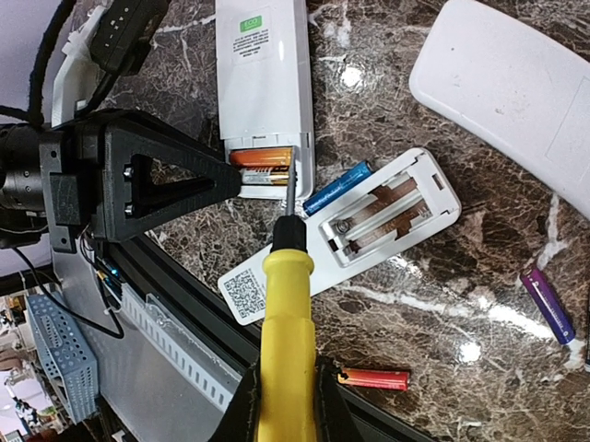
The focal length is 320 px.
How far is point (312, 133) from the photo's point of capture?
161 millimetres

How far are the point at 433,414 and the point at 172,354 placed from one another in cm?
25.2

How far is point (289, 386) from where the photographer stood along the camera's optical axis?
0.078 metres

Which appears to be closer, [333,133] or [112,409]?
[333,133]

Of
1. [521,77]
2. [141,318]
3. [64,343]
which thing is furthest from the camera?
[64,343]

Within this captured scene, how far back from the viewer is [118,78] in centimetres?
27.5

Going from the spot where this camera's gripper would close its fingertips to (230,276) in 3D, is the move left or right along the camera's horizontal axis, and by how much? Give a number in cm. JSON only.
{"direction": "left", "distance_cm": 3.5}

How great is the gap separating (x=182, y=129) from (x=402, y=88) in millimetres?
163

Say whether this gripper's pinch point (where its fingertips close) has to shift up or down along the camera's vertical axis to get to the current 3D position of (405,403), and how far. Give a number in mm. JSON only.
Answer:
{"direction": "down", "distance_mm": 58}

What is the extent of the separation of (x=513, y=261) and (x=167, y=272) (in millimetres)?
260

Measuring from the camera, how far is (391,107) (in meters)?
0.139

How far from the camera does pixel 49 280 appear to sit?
540mm

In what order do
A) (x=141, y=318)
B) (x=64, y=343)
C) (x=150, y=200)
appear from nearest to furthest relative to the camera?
1. (x=150, y=200)
2. (x=141, y=318)
3. (x=64, y=343)

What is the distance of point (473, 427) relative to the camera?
135mm

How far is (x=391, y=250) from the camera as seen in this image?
132mm

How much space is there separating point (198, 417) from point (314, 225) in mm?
283

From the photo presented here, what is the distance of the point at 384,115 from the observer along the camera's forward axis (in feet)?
0.465

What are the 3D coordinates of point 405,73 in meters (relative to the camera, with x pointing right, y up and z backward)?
(0.056, 0.070, -0.131)

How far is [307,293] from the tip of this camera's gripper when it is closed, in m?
0.030

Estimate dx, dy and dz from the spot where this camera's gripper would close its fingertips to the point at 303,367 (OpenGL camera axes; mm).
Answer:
(5, 10, 10)

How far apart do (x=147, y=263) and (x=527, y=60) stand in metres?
0.323

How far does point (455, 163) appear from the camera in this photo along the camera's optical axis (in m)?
0.127

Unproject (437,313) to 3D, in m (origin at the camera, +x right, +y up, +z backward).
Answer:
(0.076, -0.046, -0.143)

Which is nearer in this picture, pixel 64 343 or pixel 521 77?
pixel 521 77

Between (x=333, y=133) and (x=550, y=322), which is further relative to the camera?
(x=333, y=133)

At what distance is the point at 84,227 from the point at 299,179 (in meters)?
0.121

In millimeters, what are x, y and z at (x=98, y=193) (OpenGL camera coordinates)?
(-98, 14, -144)
